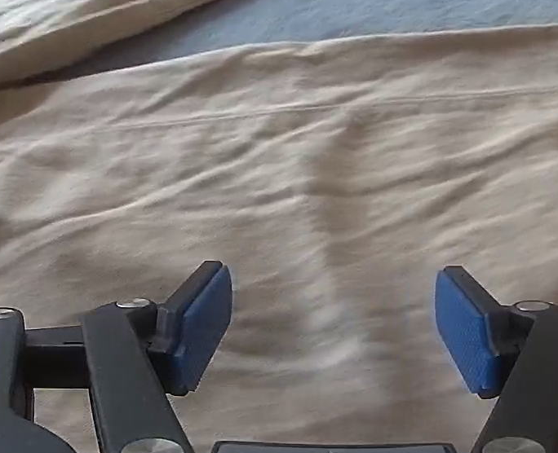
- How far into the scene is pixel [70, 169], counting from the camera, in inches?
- 9in
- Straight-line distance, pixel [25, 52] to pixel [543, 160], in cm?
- 23cm
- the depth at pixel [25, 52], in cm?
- 26cm
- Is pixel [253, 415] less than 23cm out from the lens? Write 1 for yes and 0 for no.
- 1
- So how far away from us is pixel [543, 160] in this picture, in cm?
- 21cm
